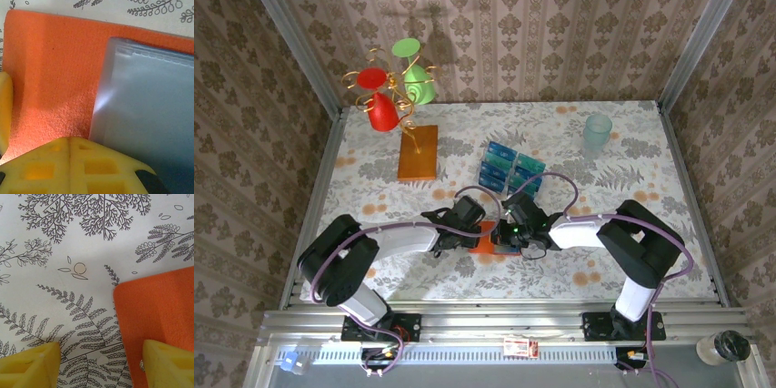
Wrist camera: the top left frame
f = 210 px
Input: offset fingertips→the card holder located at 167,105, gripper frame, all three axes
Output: right by 1.3 inches / up by 1.2 inches / back by 0.5 inches
